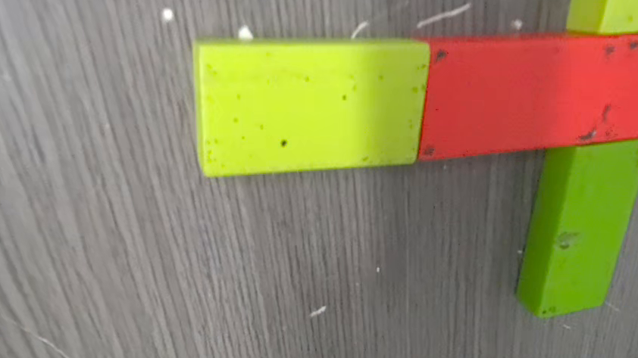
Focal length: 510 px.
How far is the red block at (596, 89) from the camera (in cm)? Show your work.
Actual size ≈ 3.0 cm
Endpoints: (594, 35), (598, 142)
Size in pixels = √((598 − 594)² + (142 − 35)²) = 107 px
Depth = focal length × actual size / size in pixels = 510 × 3.0 / 107 = 14.3 cm
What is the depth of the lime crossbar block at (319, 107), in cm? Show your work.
Actual size ≈ 6.0 cm
Endpoints: (197, 108), (424, 107)
Size in pixels = √((424 − 197)² + (108 − 107)²) = 227 px
Depth = focal length × actual size / size in pixels = 510 × 6.0 / 227 = 13.5 cm
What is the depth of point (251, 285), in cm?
16.3
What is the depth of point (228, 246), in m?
0.156
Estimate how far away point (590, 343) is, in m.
0.219
